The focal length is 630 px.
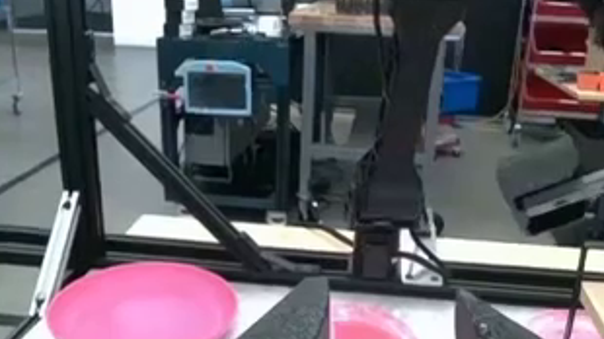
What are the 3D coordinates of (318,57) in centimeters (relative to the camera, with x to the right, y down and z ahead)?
(7.4, -47.9, 272.7)

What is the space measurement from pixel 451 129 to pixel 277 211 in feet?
5.004

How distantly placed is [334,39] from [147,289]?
2.675 metres

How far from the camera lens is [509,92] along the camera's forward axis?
386.4 cm

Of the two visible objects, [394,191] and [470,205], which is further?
[470,205]

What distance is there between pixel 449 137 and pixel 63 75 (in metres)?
3.274

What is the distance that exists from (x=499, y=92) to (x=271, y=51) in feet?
6.093

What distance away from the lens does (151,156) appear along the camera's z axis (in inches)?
28.31

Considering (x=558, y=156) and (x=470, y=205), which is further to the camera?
(x=470, y=205)

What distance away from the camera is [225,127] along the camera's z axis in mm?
2763

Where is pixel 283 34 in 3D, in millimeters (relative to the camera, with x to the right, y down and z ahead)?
(-74, -558, 2633)

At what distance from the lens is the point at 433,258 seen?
0.754 meters

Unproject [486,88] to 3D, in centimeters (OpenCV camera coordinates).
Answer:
(114.3, -49.9, 388.4)

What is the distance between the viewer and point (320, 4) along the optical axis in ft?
9.943

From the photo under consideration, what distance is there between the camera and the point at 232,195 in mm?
2893

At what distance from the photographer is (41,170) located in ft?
11.310

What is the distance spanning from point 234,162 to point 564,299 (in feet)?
7.591

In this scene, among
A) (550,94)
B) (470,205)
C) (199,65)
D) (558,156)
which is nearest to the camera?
(558,156)

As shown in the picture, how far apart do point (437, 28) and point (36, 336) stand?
49.5 centimetres

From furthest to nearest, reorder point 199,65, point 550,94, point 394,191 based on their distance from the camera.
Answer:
point 550,94
point 199,65
point 394,191

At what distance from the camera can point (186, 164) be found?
285.1cm

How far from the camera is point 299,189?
9.509ft

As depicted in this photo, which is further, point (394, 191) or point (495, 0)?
point (495, 0)
